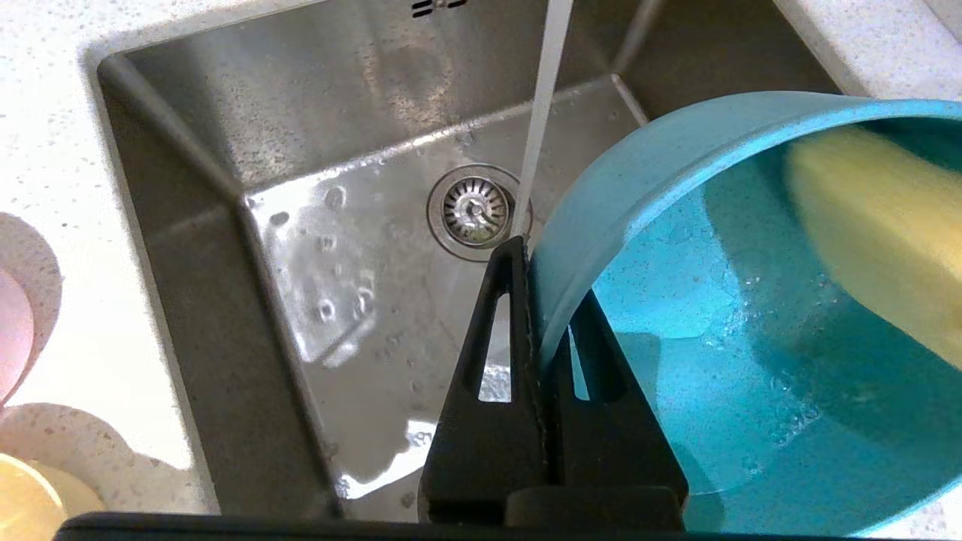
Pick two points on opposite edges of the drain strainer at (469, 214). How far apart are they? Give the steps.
True size ≈ 11.1 cm
Edge pixels: (462, 258), (478, 164)
Size in the image = √((478 - 462)² + (258 - 164)²) = 95 px
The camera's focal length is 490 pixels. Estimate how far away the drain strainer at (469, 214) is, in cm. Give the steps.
Depth = focal length · true size / size in the image = 490 · 11.1 / 95 = 57.3 cm
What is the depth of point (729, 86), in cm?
45.8
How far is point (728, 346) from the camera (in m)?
0.168
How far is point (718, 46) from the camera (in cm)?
45.4
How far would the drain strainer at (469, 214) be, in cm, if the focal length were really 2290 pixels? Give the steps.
Depth = focal length · true size / size in the image = 2290 · 11.1 / 95 = 267.6 cm
